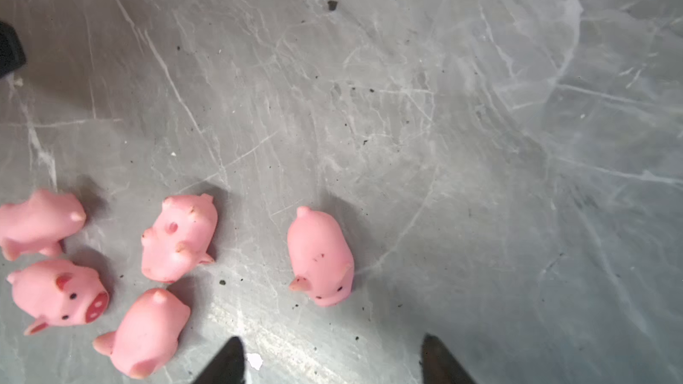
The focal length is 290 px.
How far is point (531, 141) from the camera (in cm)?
15.9
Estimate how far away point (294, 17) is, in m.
0.186
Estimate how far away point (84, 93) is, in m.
0.200
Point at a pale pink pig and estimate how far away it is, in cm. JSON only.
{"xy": [59, 292], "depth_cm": 15.6}
